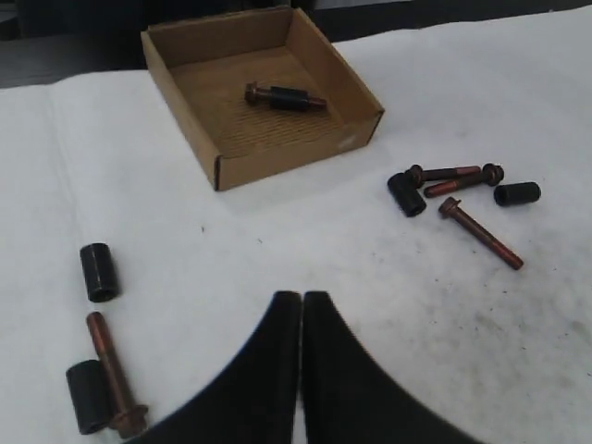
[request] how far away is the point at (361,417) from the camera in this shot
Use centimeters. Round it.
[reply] 6 centimetres.
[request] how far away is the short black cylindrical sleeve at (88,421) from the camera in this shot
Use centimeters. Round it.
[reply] 24 centimetres.
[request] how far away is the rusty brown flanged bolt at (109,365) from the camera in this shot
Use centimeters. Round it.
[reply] 26 centimetres.
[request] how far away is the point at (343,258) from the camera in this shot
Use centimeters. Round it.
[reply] 34 centimetres.
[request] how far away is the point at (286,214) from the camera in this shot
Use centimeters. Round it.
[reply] 35 centimetres.
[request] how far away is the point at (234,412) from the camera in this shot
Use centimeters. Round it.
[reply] 7 centimetres.
